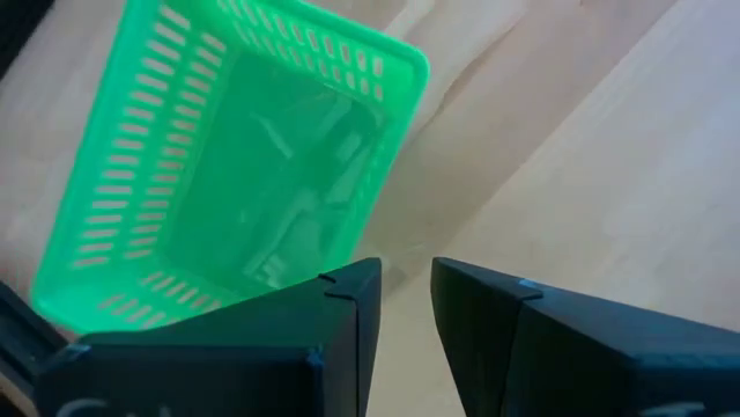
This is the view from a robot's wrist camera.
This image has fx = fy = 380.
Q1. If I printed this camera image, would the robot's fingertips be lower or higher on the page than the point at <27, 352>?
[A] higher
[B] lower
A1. A

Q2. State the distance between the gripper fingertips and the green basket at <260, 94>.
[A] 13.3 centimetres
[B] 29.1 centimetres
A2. A

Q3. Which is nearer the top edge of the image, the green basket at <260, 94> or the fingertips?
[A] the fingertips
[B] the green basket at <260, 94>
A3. B

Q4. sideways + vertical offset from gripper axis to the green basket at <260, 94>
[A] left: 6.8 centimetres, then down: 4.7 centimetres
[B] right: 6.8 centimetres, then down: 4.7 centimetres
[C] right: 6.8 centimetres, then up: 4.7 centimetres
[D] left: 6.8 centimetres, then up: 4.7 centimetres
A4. D

